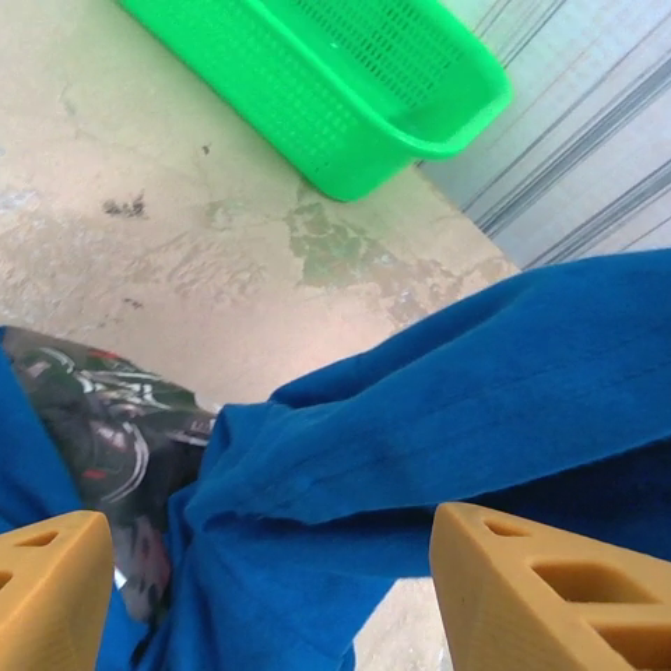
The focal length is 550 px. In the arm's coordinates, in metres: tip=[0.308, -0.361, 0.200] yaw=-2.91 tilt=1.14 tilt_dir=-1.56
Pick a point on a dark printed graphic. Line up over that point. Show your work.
Dark printed graphic: at (108, 420)
Going straight down, the gripper lands at: (118, 620)
Offset right in the image: about -0.016 m
Offset up in the image: about 0.067 m
Image right, in the arm's axes = (cos(yaw), sin(yaw)) = (cos(-2.91), sin(-2.91)) = (-0.973, -0.230)
Image up, in the arm's axes = (-sin(yaw), cos(yaw)) = (0.230, -0.973)
Move = offset right * image right + offset up * image up = -0.016 * (-0.973, -0.230) + 0.067 * (0.230, -0.973) = (0.031, -0.062) m
New position = tip + move = (0.308, -0.361) + (0.031, -0.062) = (0.339, -0.423) m
Length of the move = sqrt(0.031^2 + (-0.062)^2) = 0.069 m
Lined up already (within 0.02 m)? 0.069 >= 0.02, so no
